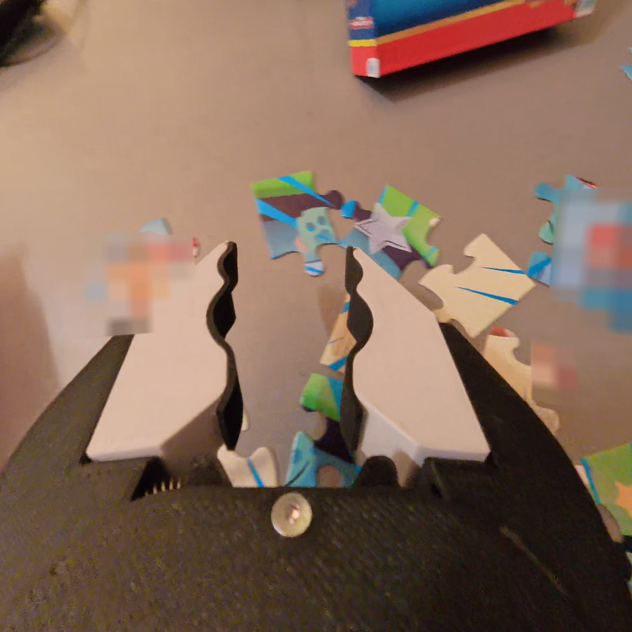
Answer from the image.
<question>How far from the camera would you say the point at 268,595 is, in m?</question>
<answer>About 0.046 m.</answer>
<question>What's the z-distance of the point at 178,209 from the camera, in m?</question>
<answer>About 0.213 m.</answer>
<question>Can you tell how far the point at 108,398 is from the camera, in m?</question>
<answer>About 0.071 m.</answer>
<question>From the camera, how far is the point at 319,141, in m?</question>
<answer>About 0.233 m.</answer>
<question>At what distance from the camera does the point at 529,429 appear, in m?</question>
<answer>About 0.072 m.</answer>
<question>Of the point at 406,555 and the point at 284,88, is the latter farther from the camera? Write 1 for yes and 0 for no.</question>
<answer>1</answer>
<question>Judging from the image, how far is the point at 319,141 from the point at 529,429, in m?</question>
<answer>About 0.223 m.</answer>
